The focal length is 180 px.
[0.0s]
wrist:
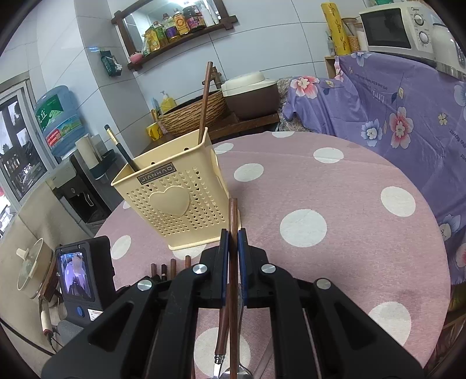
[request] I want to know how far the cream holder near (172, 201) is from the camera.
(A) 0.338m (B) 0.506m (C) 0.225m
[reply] (C) 0.225m
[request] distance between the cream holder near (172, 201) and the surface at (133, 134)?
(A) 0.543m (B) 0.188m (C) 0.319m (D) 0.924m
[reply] (D) 0.924m
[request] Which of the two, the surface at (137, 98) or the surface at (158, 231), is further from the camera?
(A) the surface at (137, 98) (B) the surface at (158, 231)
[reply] (A) the surface at (137, 98)
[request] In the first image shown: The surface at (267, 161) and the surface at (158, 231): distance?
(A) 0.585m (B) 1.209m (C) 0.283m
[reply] (C) 0.283m
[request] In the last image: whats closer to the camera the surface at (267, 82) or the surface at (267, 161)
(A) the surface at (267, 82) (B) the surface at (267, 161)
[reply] (B) the surface at (267, 161)
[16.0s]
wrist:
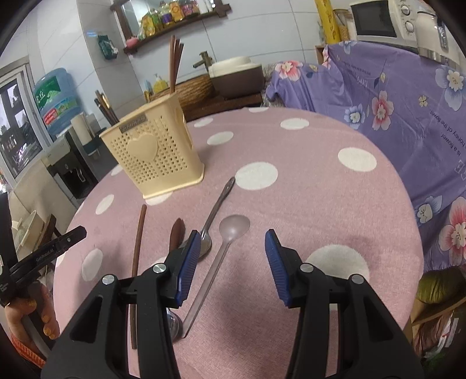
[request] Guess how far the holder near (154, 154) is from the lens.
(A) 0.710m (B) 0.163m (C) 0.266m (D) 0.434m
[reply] (C) 0.266m
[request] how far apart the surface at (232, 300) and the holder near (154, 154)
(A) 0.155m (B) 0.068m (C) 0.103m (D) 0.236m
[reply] (D) 0.236m
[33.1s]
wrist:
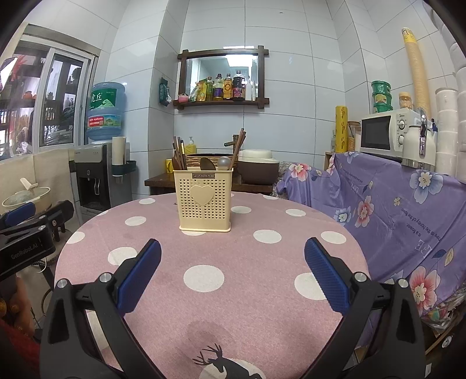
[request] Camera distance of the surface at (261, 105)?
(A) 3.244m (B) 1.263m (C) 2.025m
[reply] (B) 1.263m
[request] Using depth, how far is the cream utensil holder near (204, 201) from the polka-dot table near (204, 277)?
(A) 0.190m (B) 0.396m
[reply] (A) 0.190m
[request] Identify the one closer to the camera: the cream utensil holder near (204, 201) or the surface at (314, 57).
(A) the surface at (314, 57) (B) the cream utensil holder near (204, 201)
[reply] (B) the cream utensil holder near (204, 201)
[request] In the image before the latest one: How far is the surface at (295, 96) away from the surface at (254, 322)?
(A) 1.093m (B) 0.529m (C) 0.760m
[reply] (C) 0.760m
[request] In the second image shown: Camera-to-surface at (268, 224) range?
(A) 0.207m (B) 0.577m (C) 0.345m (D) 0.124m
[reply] (A) 0.207m
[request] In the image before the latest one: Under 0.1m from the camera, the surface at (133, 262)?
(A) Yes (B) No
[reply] (B) No
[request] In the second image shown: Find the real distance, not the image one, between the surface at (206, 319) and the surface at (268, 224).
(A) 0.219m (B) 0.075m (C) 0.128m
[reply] (C) 0.128m
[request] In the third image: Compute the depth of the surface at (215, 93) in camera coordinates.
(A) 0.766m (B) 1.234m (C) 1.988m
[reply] (B) 1.234m
